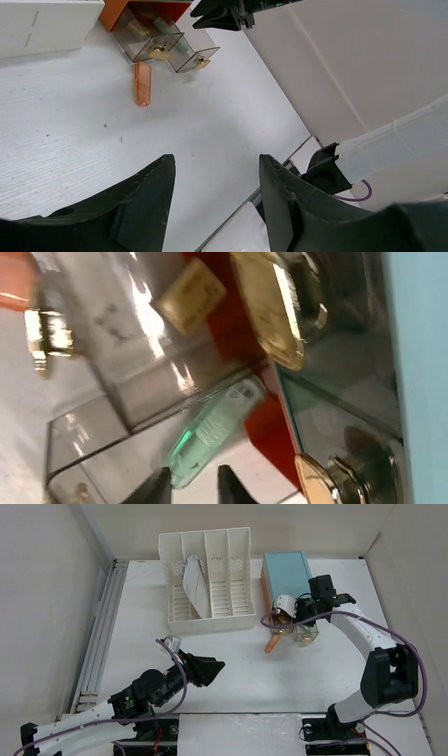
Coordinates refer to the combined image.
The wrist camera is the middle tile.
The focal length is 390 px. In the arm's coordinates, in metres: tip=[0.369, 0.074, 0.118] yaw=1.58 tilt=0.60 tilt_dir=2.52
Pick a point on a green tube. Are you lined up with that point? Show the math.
Green tube: pixel (211, 427)
Going straight down, the gripper lands at: (140, 402)
Offset right in the picture: about 0.043 m
Offset up in the picture: about -0.021 m
Picture right, in the arm's axes = (cos(yaw), sin(yaw)) = (cos(1.58), sin(1.58)) = (-0.009, 1.000)
Picture up, in the arm's axes = (-sin(yaw), cos(yaw)) = (-1.000, -0.009)
Move = offset right * picture right + offset up * picture up = 0.043 * (-0.009, 1.000) + (-0.021) * (-1.000, -0.009) = (0.021, 0.043) m
Goal = tip + move = (0.369, 0.074) + (0.021, 0.043) = (0.390, 0.117) m
Distance to move = sqrt(0.021^2 + 0.043^2) = 0.048 m
Lined up (within 0.02 m)? 0.048 >= 0.02, so no
